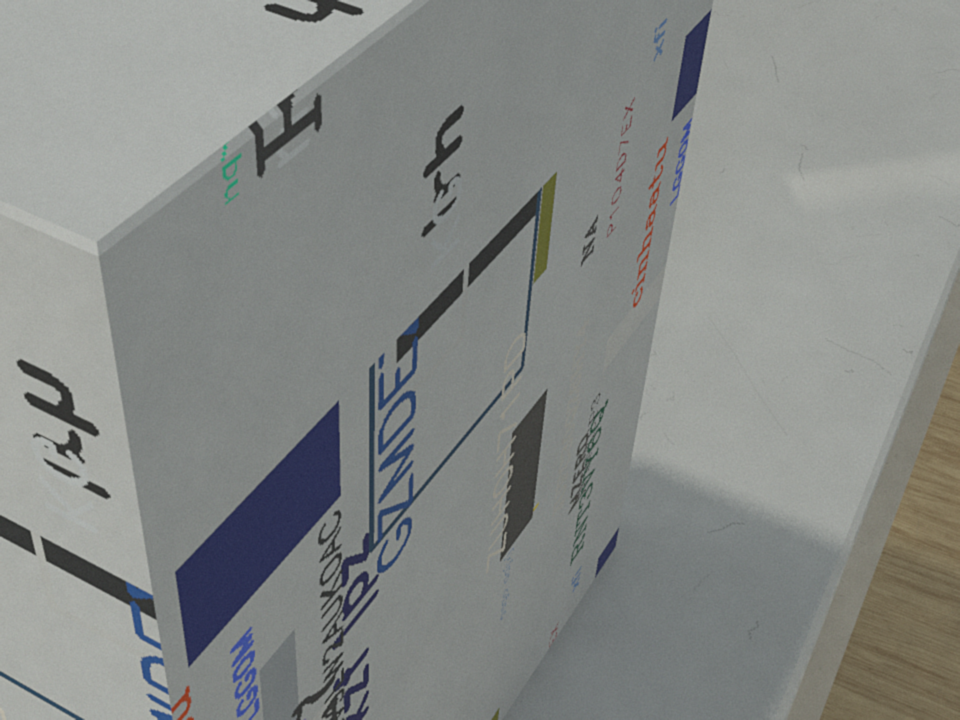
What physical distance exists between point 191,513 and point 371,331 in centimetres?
3.8

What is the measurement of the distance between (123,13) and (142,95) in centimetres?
1.7

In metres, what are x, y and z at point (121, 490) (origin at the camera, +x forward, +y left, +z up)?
(0.151, 0.038, -0.014)

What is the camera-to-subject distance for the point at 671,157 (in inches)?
11.14

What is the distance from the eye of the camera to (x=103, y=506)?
0.507 feet

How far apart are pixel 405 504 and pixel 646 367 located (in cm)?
12.1

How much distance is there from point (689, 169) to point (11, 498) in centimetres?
37.5

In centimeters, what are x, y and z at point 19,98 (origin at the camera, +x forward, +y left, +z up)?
(14.5, 4.7, 2.7)

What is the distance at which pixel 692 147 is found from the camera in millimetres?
518

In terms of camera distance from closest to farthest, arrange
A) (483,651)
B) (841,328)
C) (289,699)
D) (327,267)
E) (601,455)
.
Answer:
(327,267) < (289,699) < (483,651) < (601,455) < (841,328)

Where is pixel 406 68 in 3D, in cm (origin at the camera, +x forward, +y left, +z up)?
(16.8, 0.9, 3.4)

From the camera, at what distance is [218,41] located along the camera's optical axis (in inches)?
6.12

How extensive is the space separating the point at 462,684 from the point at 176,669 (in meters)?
0.126

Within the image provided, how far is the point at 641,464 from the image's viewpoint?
39.8cm

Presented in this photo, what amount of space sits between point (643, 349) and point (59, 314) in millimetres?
200

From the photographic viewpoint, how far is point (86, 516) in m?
0.158

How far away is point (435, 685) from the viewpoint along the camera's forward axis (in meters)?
0.274

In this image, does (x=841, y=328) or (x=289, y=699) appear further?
(x=841, y=328)

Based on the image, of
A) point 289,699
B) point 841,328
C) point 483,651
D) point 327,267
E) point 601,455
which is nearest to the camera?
point 327,267

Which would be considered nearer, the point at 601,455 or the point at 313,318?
the point at 313,318

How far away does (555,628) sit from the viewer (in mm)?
347

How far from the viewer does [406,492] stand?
8.68 inches

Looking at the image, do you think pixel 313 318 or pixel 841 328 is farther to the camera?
pixel 841 328
